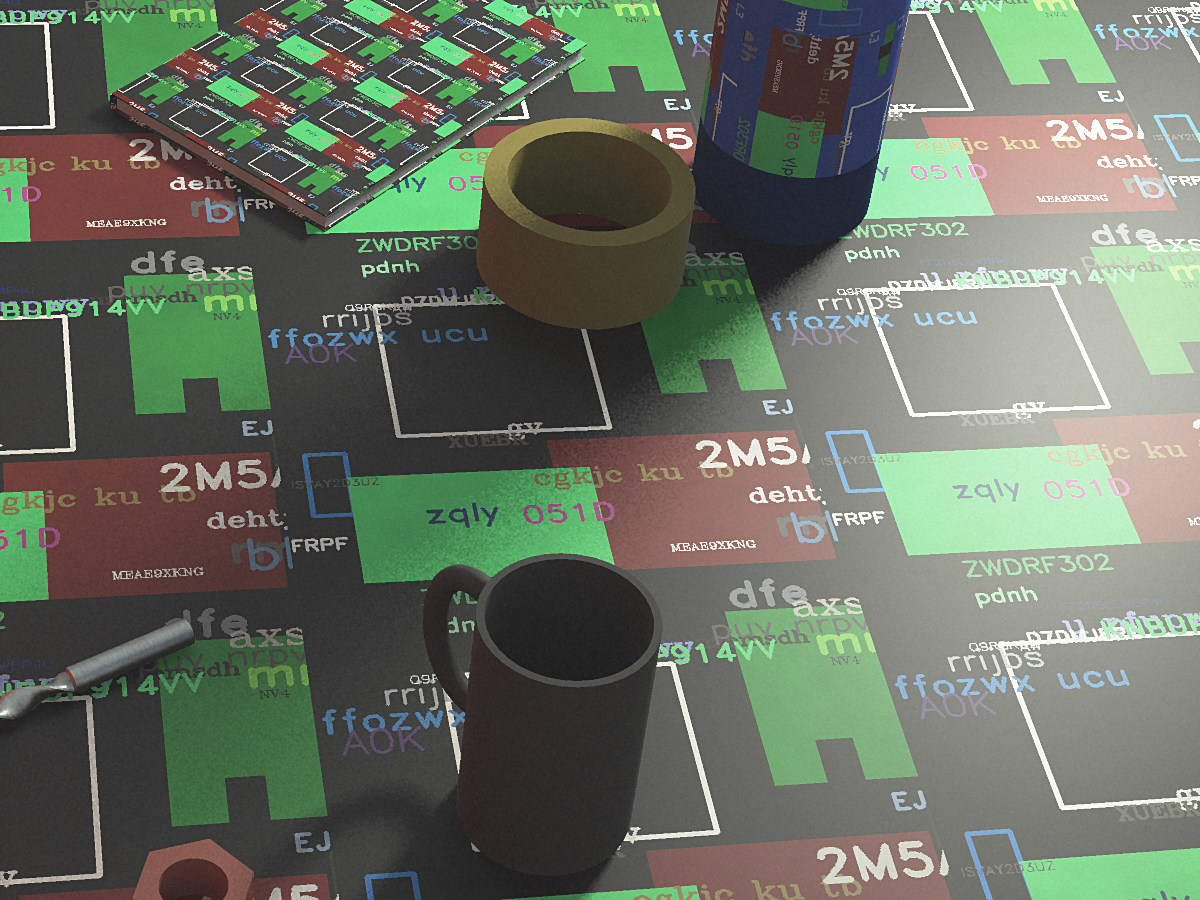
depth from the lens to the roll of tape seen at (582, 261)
Roughly 128.2 cm.
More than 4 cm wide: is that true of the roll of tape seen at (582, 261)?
Yes.
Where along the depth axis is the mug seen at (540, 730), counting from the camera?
101.6 cm.
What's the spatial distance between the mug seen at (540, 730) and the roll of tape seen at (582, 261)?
Roughly 32.3 cm.
